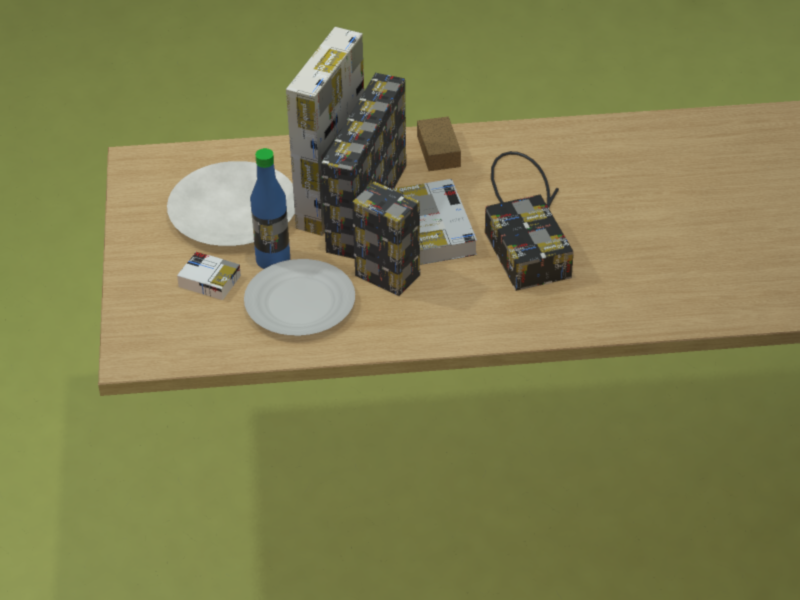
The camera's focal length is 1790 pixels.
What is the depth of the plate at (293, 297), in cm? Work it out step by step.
Actual size: about 18.4 cm
Opposite edges: (244, 297), (354, 297)
Size in the image = 354 - 244 = 110 px
Distance = focal length * actual size / size in the image = 1790 * 18.4 / 110 = 299.4 cm
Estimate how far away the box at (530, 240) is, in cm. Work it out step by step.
Actual size: about 11.5 cm
Opposite edges: (498, 258), (558, 226)
Size in the image = sqrt((558 - 498)^2 + (258 - 226)^2) = 68 px
Distance = focal length * actual size / size in the image = 1790 * 11.5 / 68 = 302.7 cm
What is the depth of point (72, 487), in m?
3.710
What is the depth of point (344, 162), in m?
2.951
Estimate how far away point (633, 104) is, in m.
4.629
